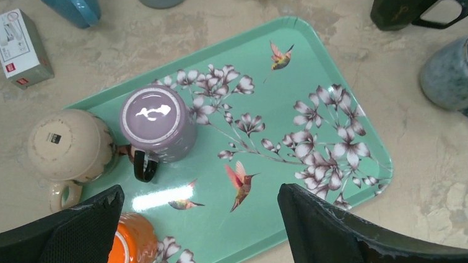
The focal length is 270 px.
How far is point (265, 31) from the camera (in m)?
0.433
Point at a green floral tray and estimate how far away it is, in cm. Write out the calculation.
Pixel: (286, 131)
Edges: (180, 59), (270, 247)
Size in pixels = √((270 - 180)² + (247 - 59)²) = 208 px
Actual size ≈ 30.7 cm
Depth = focal length · actual size / size in pixels = 270 · 30.7 / 208 = 39.9 cm
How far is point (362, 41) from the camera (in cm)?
43.5
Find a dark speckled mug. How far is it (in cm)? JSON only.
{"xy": [450, 69], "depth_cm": 34.7}
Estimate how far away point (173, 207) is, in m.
0.378
